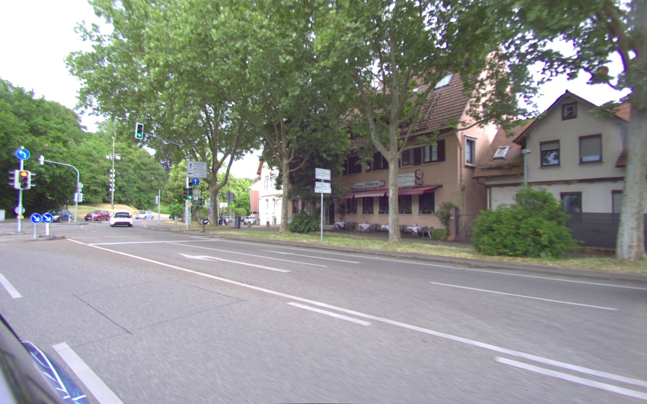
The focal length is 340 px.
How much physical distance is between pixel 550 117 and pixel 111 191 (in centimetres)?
8703

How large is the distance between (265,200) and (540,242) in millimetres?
44894

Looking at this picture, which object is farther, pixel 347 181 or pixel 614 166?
pixel 347 181

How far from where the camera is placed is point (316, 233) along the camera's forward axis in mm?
23699

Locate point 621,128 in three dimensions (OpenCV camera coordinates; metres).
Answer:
(13.52, -3.12, 14.99)

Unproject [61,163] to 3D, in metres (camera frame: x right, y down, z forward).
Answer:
(-32.70, -4.65, 42.71)

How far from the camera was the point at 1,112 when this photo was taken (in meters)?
37.4

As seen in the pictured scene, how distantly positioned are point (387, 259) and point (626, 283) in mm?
6052

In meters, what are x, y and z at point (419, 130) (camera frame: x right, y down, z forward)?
(6.72, -4.54, 22.36)

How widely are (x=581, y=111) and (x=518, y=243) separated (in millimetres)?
9523

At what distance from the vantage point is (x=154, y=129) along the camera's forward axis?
33.1m

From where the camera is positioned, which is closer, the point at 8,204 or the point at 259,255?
the point at 259,255

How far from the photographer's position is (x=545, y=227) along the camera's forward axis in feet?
35.2

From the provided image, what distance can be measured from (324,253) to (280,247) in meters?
2.85

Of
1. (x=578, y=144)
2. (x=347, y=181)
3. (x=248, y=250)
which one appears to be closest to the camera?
(x=248, y=250)

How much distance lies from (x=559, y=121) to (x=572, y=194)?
11.7ft

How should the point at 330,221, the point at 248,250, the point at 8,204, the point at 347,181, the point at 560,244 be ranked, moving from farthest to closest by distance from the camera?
the point at 8,204 → the point at 330,221 → the point at 347,181 → the point at 248,250 → the point at 560,244

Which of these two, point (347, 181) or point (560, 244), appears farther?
point (347, 181)

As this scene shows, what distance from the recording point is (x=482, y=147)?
22181 millimetres

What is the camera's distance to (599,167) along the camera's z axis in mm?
15477

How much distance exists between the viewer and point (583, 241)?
11.0m

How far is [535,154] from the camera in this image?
17.4 m

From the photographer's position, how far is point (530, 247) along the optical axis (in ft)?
35.6
